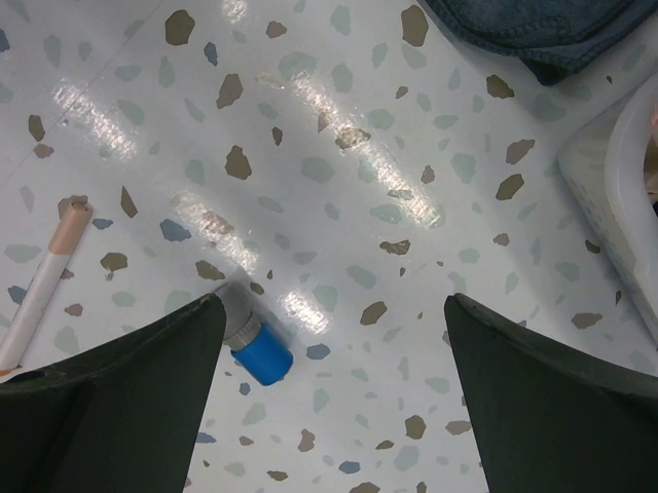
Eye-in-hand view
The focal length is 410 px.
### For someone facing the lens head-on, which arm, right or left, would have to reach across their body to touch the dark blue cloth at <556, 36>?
right

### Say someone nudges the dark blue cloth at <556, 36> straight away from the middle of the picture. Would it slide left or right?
right

